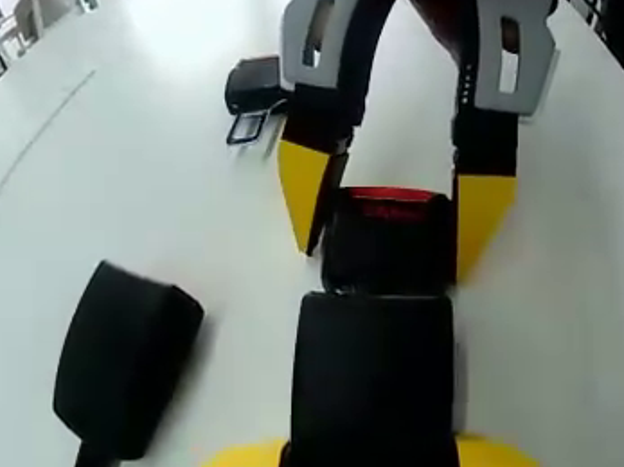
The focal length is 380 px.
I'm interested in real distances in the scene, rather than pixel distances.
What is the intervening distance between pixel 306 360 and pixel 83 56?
0.556 meters

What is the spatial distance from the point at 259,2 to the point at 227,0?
0.067 meters

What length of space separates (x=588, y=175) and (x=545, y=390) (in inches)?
4.90

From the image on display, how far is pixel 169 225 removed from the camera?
0.189m

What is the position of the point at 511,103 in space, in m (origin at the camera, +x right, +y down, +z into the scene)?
(0.066, -0.045, 0.110)

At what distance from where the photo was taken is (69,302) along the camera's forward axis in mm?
173

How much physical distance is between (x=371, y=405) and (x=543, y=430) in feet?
0.234

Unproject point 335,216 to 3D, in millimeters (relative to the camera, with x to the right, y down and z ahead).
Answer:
(9, -7, 146)

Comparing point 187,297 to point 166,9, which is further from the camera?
point 166,9

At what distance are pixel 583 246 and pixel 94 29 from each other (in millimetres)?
754

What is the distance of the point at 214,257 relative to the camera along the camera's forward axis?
172 millimetres

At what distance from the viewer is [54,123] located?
0.311 m

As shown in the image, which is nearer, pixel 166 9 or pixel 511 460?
pixel 511 460

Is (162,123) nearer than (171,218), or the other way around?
(171,218)

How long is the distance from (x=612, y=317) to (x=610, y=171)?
3.69 inches

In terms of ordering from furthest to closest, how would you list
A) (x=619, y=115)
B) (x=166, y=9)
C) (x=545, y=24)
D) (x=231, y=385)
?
(x=166, y=9) → (x=619, y=115) → (x=231, y=385) → (x=545, y=24)

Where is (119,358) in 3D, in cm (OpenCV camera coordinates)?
(-7.3, 4.4, 12.3)

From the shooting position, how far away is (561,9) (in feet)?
0.991

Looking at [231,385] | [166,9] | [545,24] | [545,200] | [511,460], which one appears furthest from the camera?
[166,9]

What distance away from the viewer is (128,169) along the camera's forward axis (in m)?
0.227

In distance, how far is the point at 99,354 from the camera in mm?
123

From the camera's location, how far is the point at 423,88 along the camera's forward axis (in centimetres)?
22.5

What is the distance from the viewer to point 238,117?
230 millimetres
